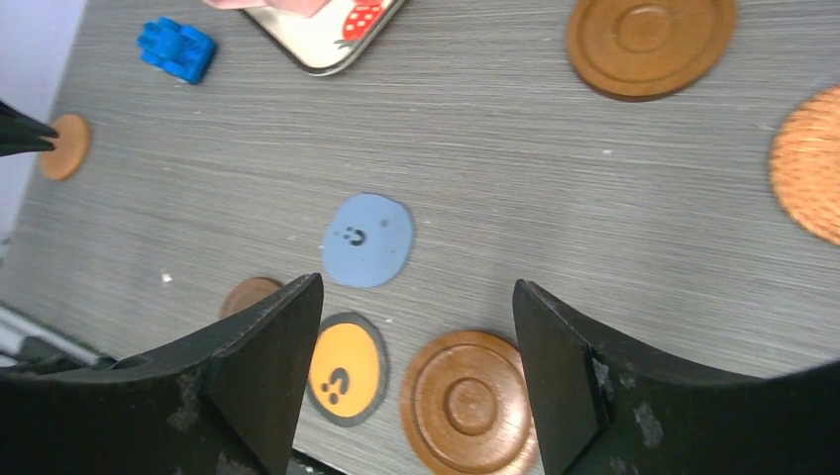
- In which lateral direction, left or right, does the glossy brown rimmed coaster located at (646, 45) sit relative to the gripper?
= right
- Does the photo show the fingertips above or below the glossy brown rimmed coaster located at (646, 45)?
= below
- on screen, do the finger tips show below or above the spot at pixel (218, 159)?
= below
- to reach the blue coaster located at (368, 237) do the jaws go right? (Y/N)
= N
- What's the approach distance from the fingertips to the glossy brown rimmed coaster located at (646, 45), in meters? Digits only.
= 0.221
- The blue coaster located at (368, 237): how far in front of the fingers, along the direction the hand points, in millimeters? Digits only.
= 154
